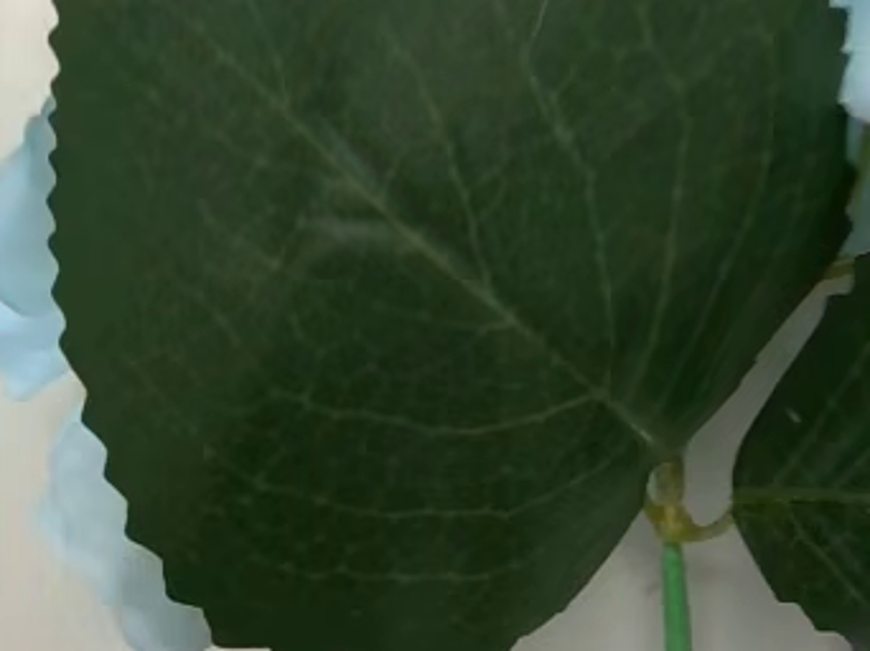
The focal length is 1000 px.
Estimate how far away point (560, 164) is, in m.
0.095
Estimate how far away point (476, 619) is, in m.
0.110
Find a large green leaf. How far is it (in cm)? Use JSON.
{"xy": [400, 242], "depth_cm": 9.6}
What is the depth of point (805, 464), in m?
0.119
